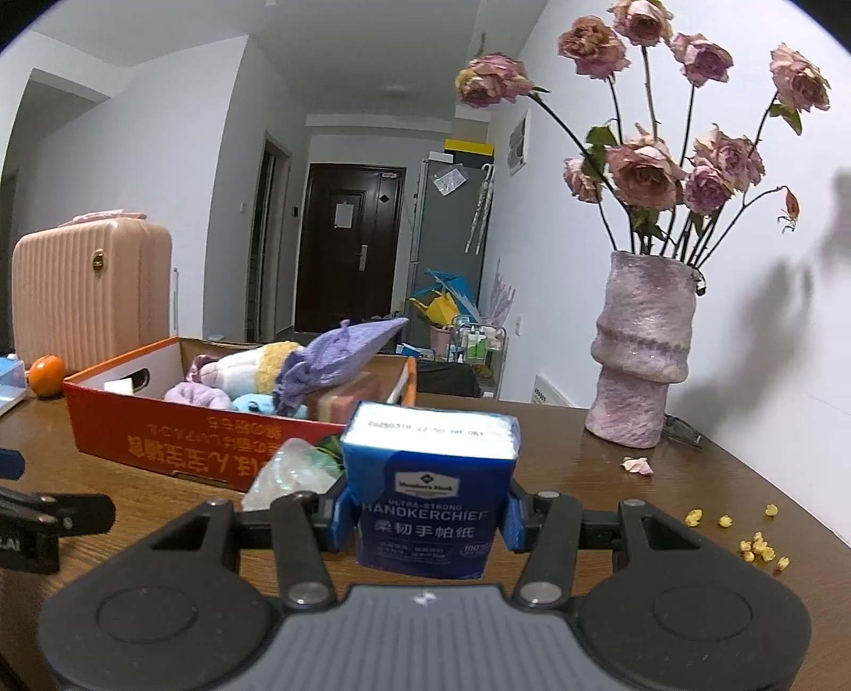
Because of the vase, which side of the frame is the risky lane, left or right?
Options: left | right
right
Camera's view: is leftward or rightward the way to push the tissue pack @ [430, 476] so it ends up touching the vase?
Options: leftward | rightward
rightward
After rotating the image 180 degrees, would the vase be shown lower than the tissue pack?
Options: no | yes
yes
Would it be incorrect to say the vase sits farther from the lens than the tissue pack?
Options: yes | no
no
If the box @ [140, 430] slid sideways at a constant speed, which way, right or left, would get it out of the photo later?
Options: right | left
right
